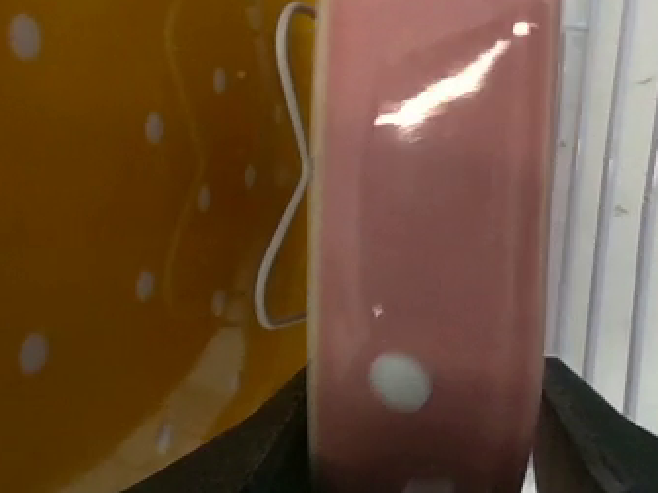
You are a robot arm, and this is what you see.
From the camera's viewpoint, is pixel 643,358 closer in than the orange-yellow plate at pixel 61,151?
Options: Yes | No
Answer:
No
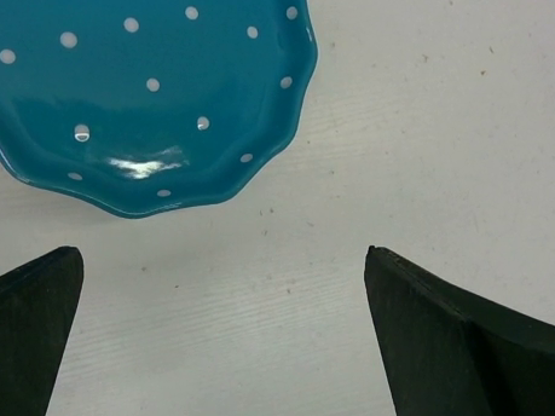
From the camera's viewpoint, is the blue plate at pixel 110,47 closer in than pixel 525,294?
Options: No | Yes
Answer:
Yes
